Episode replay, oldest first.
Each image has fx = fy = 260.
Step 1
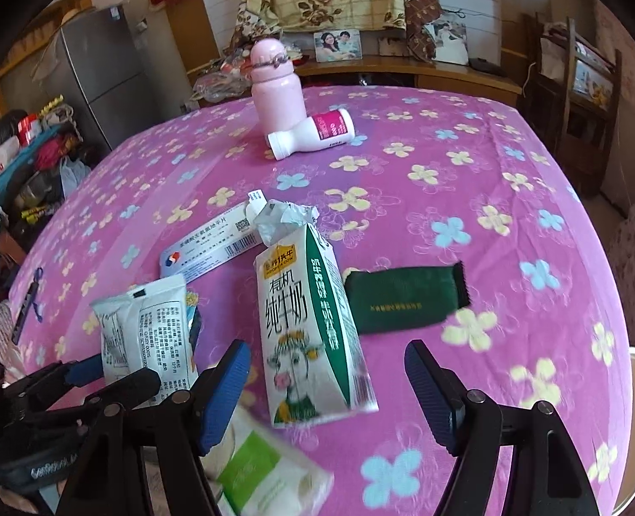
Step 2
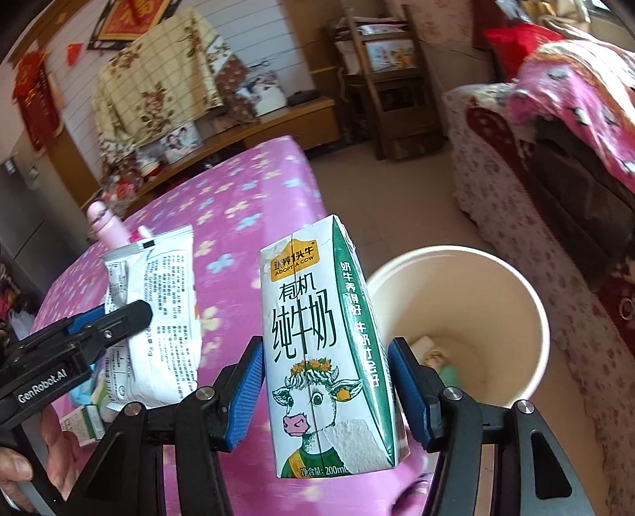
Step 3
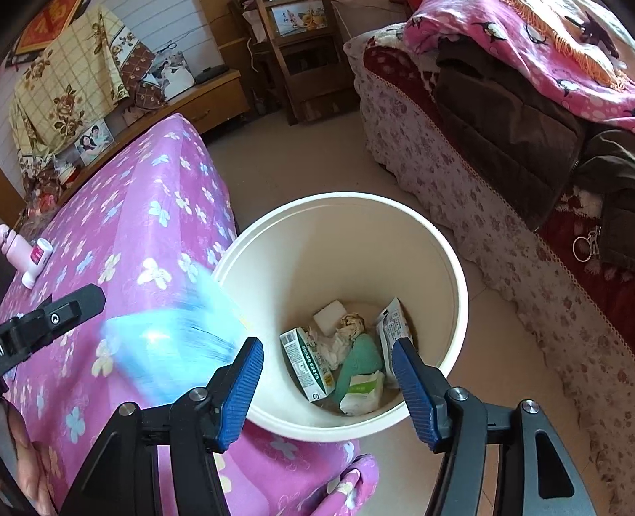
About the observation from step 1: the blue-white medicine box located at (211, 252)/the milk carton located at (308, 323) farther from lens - The blue-white medicine box.
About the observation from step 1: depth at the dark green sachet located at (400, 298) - 15.3 cm.
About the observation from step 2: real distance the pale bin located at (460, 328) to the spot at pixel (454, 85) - 138.9 cm.
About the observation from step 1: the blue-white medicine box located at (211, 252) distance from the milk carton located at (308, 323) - 13.5 cm.
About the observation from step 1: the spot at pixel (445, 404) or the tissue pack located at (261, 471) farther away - The tissue pack located at (261, 471).
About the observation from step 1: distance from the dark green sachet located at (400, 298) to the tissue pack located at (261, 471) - 13.3 cm.
